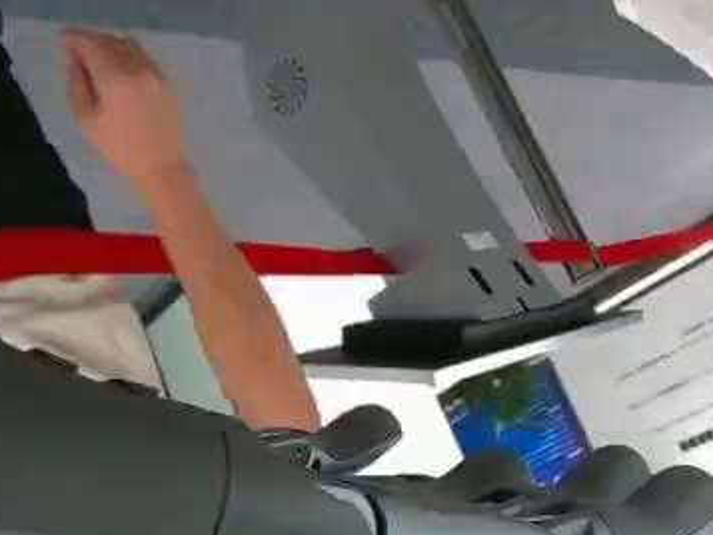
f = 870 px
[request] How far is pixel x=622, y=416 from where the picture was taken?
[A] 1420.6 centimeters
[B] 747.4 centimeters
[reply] B
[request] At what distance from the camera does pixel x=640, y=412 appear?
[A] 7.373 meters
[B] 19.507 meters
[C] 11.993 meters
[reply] A
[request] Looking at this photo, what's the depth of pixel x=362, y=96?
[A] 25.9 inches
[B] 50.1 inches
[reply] B
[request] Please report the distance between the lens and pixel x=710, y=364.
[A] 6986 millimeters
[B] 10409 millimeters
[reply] A
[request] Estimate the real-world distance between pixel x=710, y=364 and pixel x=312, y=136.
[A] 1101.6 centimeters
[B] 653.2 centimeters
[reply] B
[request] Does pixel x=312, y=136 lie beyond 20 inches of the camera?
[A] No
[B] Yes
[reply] B
